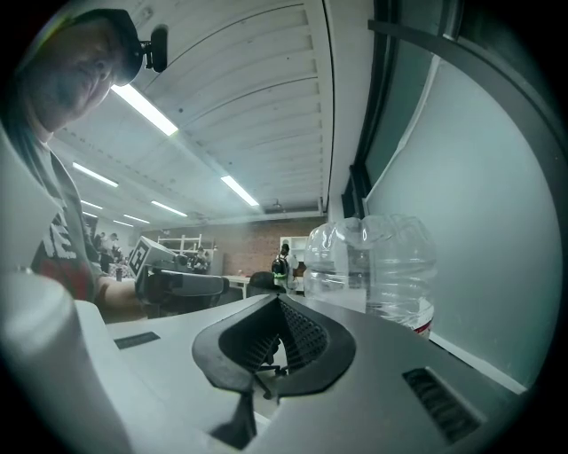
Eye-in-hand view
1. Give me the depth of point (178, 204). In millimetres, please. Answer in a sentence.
Point (178, 204) is at a depth of 3224 millimetres.
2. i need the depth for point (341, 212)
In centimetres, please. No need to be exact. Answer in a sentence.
Along the camera's viewing axis, point (341, 212) is 249 centimetres out.
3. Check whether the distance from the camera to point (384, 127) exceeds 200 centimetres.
no
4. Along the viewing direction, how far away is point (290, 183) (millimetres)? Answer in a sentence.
Point (290, 183) has a depth from the camera of 2718 millimetres.
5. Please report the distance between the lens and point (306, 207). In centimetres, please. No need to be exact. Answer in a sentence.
Point (306, 207) sits 376 centimetres from the camera.
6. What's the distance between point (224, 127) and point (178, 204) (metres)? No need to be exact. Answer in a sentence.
Measured point to point, point (224, 127) and point (178, 204) are 2.88 metres apart.
